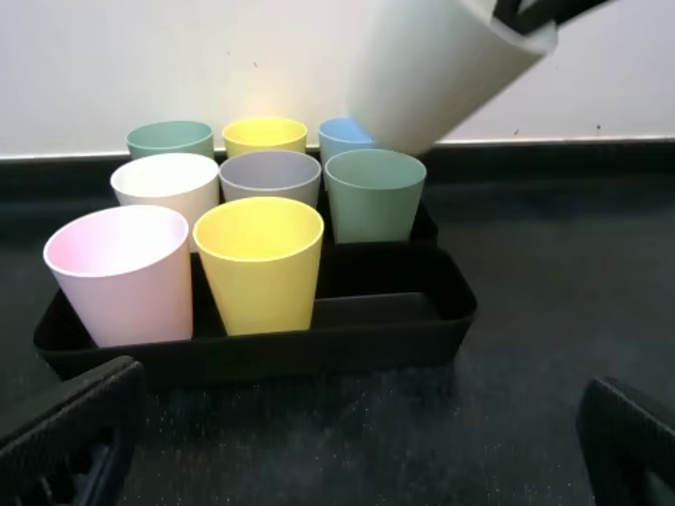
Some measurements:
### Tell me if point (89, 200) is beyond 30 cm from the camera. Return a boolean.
True

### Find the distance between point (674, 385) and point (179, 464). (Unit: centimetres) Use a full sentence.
The Euclidean distance from point (674, 385) to point (179, 464) measures 31.2 cm.

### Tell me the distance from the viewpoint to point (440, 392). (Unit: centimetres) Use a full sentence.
The range from the camera to point (440, 392) is 28.9 cm.

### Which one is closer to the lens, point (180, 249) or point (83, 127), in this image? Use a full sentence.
Of point (180, 249) and point (83, 127), the lower depth value goes to point (180, 249).

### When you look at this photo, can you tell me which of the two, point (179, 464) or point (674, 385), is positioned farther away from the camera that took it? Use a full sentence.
From the camera's viewpoint, the farther of point (179, 464) and point (674, 385) is point (674, 385).

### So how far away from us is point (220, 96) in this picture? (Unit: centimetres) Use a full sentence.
From the lens, point (220, 96) is about 48.7 cm away.

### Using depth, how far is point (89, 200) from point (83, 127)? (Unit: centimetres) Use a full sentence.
Point (83, 127) lies at a distance from point (89, 200) of about 7.8 cm.

